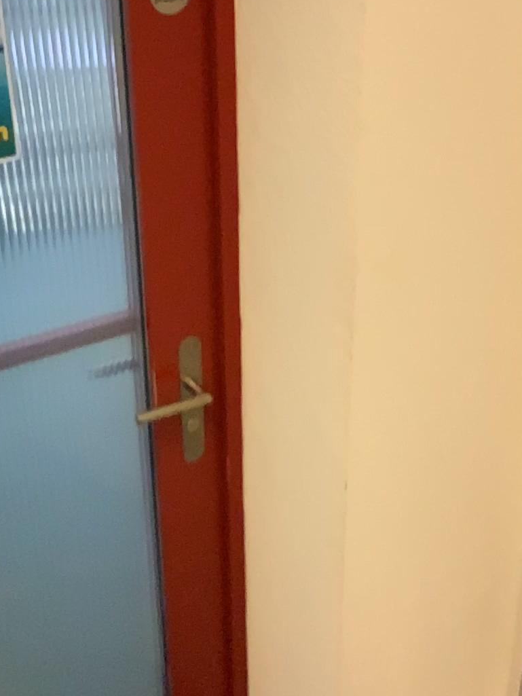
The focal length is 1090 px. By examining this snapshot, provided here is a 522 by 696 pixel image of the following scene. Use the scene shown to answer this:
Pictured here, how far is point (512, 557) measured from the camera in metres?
1.75

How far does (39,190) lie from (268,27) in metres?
1.51

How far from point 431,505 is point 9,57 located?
86cm

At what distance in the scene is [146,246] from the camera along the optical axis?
5.04ft

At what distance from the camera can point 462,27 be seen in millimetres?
1238

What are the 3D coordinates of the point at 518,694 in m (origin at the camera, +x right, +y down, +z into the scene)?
(0.41, 0.55, 1.77)

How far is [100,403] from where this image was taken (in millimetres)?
1682

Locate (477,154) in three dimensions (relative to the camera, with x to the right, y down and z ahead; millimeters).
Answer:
(264, -237, 1343)

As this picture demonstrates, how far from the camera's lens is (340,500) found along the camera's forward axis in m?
1.55

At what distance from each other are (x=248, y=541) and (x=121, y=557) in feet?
0.72

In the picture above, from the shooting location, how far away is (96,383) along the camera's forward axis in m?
1.67

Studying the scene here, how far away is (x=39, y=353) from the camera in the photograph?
5.23ft

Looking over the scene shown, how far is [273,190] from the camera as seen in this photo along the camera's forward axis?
1.43 meters

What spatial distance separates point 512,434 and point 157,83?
73 cm

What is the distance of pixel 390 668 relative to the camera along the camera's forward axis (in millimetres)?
1749

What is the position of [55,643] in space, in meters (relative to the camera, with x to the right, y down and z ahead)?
(-0.34, 0.49, 1.83)
